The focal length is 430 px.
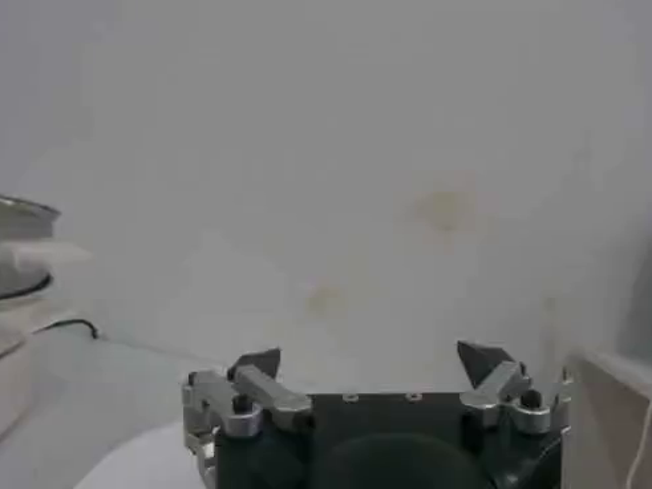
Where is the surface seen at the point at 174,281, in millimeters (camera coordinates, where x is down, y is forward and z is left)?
(60, 719, 246)

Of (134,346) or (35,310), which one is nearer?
(35,310)

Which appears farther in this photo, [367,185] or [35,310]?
[367,185]

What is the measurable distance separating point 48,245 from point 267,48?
0.44 meters

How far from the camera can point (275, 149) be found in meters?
0.69

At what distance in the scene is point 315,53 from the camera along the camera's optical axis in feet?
2.21

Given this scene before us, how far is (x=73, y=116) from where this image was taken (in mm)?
723

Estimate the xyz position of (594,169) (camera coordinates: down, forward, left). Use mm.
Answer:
(-116, 643, -415)

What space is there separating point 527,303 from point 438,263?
6.12 inches

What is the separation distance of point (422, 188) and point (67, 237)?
0.59 m

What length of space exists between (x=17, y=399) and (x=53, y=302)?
100mm

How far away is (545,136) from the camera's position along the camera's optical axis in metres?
0.65

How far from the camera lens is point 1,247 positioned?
0.37 meters

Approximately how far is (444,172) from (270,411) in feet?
1.96

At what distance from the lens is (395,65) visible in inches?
26.12

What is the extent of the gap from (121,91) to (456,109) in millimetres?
531

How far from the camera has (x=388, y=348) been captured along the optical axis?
69.2 cm

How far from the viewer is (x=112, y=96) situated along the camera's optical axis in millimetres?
714

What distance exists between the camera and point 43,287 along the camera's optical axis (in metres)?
0.44

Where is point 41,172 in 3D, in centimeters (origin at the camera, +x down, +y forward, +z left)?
(-12.0, 74.5, 47.2)

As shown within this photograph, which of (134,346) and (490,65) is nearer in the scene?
(490,65)
